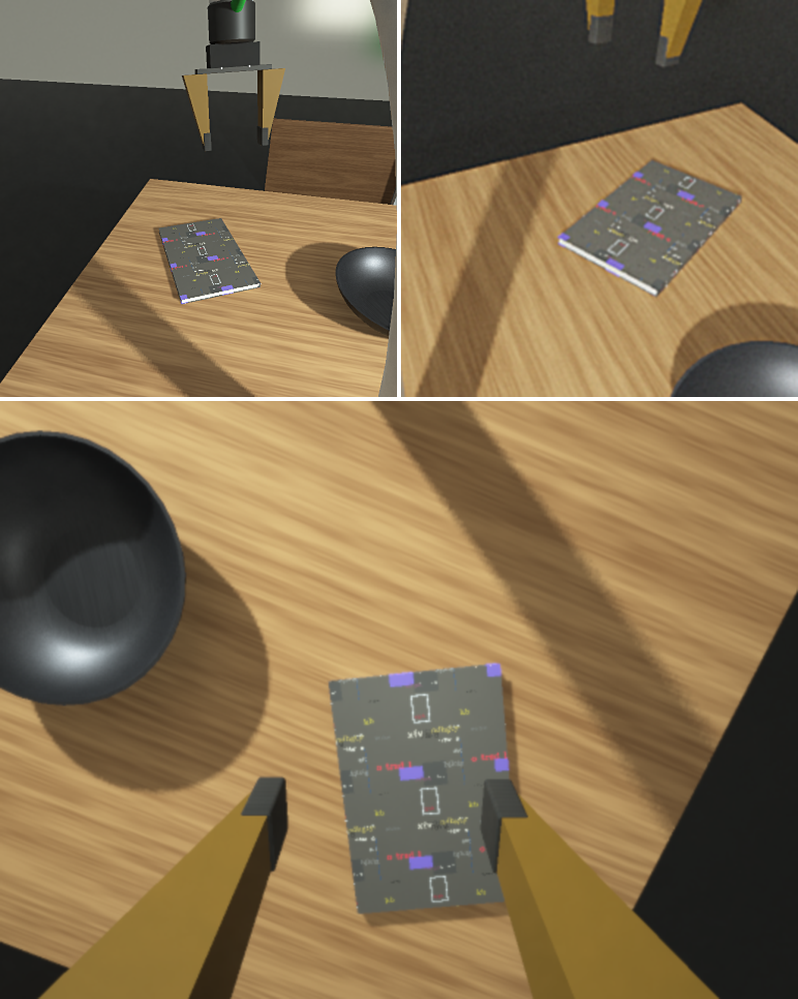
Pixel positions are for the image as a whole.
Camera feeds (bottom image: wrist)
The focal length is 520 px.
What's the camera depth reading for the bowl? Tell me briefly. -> 42 cm.
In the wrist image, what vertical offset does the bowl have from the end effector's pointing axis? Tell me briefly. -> It's 5 cm up.
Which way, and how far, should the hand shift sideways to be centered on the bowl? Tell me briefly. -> About 27 cm left, I think.
